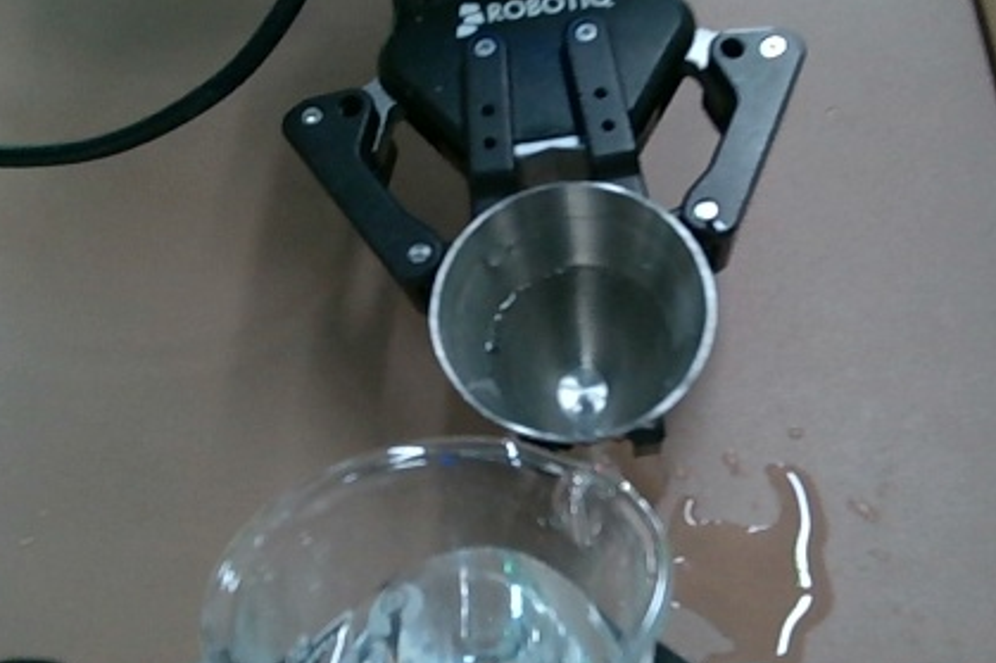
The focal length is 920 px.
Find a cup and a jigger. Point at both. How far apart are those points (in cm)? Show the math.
Cup: pixel (436, 647), depth ≈ 13.0 cm
Jigger: pixel (574, 312), depth ≈ 18.9 cm
Offset in the image plane ≈ 5.0 cm
Depth offset = 18.9 − 13.0 = 5.9 cm
Total distance = √(offset in the image plane² + depth offset²) = √(5.0² + 5.9²) = 7.7 cm
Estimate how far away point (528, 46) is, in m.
0.21
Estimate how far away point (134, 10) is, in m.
0.40
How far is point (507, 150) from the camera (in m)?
0.19
